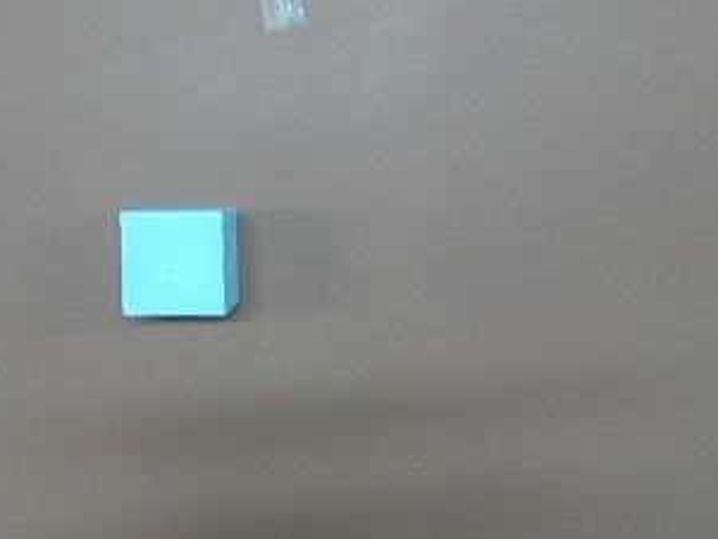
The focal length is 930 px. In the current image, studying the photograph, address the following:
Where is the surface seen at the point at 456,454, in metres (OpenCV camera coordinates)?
(0.063, 0.121, 0.599)

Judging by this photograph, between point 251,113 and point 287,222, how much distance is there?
0.07 m

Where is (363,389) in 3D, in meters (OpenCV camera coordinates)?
(0.003, 0.078, 0.593)

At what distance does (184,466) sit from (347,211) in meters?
0.20

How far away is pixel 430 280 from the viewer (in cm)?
58.7

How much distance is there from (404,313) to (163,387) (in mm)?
163

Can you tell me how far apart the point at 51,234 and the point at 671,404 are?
40.9 centimetres

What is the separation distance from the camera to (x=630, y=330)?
591 millimetres

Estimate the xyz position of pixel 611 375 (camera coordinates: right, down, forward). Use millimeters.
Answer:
(160, 68, 594)

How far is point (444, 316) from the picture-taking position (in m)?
0.59

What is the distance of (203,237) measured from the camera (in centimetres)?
53.5

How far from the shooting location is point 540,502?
1.978 feet

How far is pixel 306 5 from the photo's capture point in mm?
565

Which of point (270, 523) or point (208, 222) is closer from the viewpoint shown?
point (208, 222)

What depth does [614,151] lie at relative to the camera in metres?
0.58

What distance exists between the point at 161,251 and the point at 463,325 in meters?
0.20

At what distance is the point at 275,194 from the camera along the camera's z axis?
0.58 m

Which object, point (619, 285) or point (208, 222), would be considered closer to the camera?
point (208, 222)

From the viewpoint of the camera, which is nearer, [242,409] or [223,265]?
[223,265]

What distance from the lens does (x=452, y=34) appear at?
56.8cm
